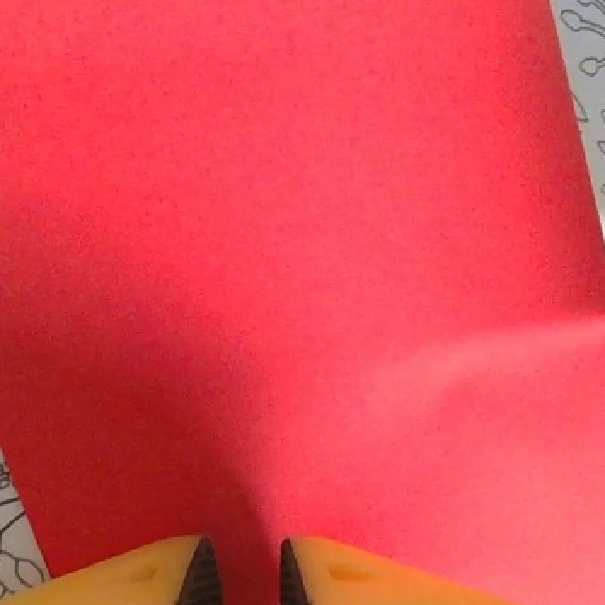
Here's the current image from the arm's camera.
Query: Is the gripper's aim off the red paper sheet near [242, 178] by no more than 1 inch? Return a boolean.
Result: false
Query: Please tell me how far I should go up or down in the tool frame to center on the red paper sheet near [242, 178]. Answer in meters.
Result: 0.050 up
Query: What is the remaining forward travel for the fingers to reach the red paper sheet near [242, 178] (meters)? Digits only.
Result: 0.021
